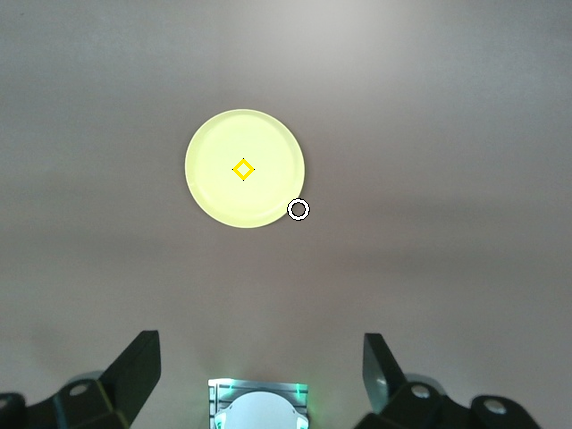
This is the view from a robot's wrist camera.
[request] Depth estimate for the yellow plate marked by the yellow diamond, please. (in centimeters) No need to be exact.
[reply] 55 centimeters.
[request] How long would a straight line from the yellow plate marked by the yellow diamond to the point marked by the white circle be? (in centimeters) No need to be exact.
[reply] Best guess: 11 centimeters.
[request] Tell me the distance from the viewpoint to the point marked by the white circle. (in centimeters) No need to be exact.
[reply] The depth is 57 centimeters.
